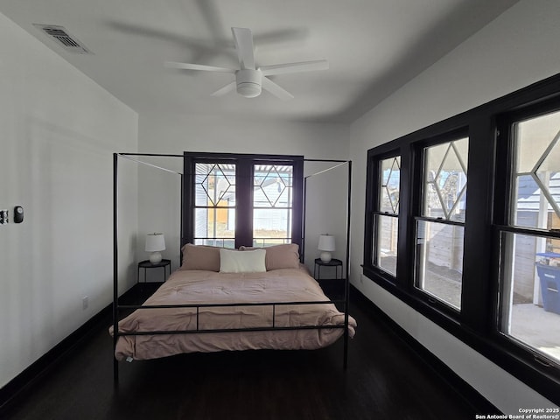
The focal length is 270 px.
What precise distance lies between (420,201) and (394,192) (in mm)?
531

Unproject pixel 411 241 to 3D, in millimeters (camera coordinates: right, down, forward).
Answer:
(1327, 322, 2715)

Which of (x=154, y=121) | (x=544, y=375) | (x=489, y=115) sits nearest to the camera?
(x=544, y=375)

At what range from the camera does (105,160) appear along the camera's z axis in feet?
10.2

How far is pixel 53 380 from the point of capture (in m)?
2.08

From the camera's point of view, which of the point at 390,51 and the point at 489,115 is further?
the point at 390,51

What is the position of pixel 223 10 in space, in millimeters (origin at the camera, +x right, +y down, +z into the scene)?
(-356, -1254, 1698)

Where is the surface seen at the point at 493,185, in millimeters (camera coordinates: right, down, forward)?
(1414, -159, 1781)

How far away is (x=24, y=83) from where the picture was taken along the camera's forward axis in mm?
1976

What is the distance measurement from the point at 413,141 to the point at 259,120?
7.44ft

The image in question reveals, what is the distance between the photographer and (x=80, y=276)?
2672mm

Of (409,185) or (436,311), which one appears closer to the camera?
(436,311)

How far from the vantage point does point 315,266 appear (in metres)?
4.25

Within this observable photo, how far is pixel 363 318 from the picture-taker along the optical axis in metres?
3.23

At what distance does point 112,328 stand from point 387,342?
8.19 feet

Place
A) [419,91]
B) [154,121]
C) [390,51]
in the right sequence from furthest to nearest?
[154,121], [419,91], [390,51]

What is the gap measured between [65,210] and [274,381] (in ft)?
7.68

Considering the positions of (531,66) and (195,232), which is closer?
(531,66)

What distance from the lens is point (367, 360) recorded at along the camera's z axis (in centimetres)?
241

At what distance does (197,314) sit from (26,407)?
3.95 ft

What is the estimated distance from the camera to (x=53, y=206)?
90.4 inches

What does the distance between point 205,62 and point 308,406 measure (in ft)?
9.29

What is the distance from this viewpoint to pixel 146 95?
320cm
